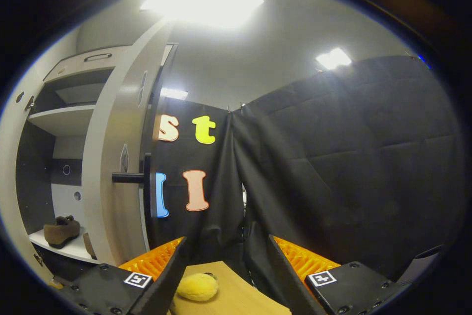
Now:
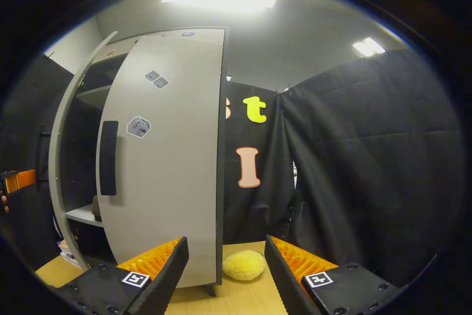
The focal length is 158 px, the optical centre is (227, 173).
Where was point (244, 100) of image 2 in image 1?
[194, 120]
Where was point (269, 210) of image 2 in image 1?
[221, 231]
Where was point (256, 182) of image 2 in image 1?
[205, 205]
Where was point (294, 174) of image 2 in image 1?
[243, 195]
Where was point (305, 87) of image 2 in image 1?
[257, 105]
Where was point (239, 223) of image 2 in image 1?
[192, 245]
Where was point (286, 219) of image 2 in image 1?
[238, 239]
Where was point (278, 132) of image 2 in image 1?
[227, 153]
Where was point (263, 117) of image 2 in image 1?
[212, 138]
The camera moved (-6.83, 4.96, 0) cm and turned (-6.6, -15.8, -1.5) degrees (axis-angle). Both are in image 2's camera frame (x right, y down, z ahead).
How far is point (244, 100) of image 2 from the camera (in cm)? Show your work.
Match in image 1: (194, 120)
Lens distortion: too large to triangulate
Depth ~ 116.5 cm
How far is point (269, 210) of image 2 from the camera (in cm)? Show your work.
Match in image 1: (221, 231)
Lens distortion: too large to triangulate
Depth ~ 116.0 cm
